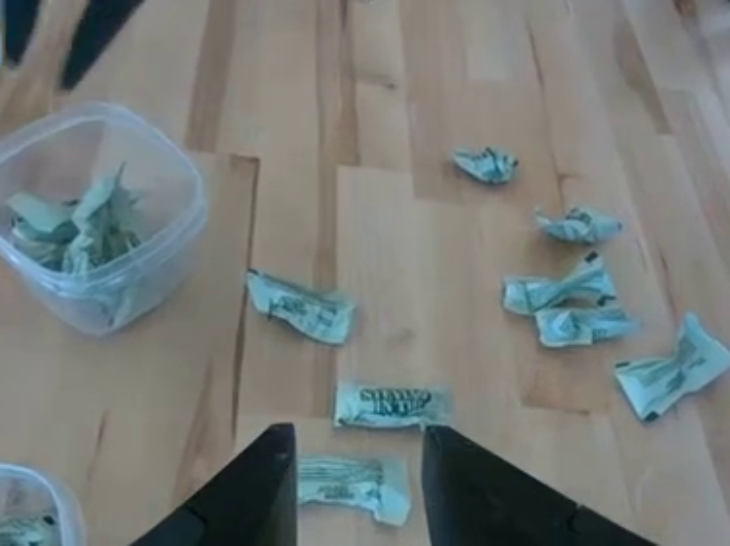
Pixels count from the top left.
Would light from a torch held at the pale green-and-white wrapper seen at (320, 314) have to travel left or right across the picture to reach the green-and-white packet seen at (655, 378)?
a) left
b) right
b
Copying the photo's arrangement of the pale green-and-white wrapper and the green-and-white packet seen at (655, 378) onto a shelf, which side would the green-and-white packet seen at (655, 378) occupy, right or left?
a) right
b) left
a
